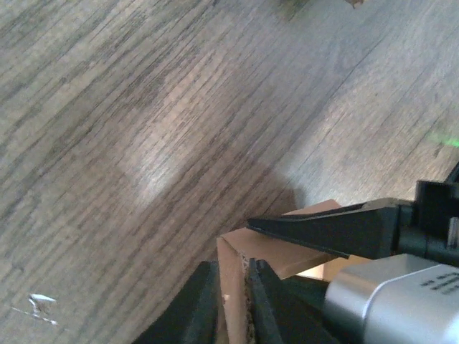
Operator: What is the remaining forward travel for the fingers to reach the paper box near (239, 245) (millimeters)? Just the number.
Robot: 61
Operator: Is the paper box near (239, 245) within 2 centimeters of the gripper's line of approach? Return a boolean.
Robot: False
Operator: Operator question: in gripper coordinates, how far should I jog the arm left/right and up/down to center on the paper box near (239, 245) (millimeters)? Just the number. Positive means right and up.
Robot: [4, -36]
